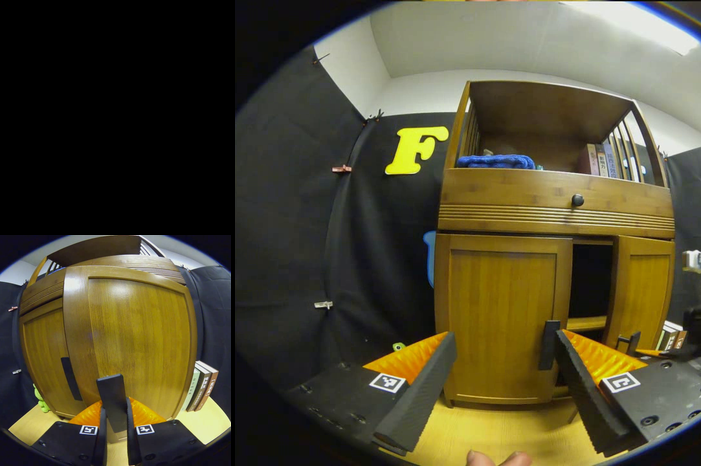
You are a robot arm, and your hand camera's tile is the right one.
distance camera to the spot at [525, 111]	0.654m.
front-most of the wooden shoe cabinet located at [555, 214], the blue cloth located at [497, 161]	The wooden shoe cabinet.
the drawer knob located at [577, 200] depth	0.363m.
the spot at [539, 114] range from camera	0.659m.
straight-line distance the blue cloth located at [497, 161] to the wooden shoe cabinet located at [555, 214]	0.207m.
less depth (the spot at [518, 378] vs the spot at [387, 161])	The spot at [518, 378].
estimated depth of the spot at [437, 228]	0.426m.
